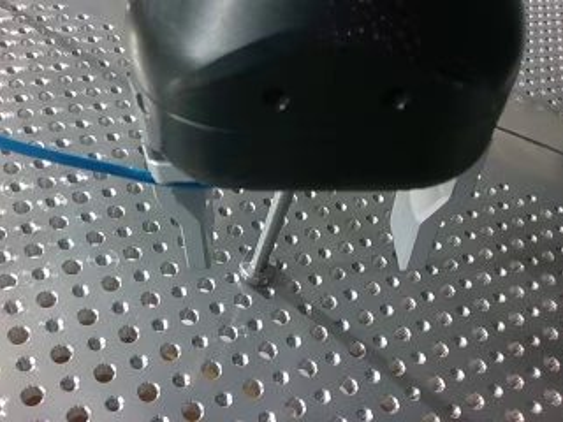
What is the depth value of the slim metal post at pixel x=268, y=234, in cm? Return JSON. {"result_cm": 24.7}
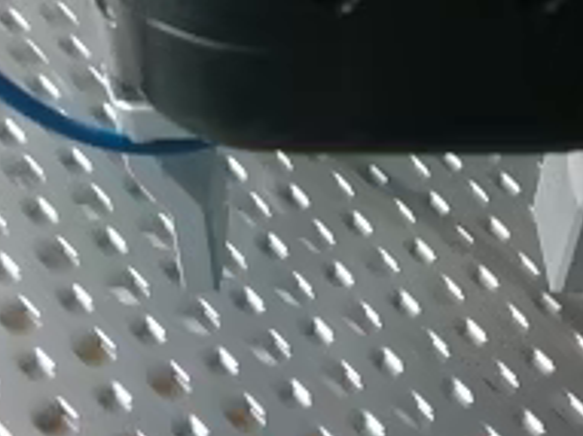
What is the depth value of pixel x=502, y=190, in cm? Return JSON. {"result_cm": 29.0}
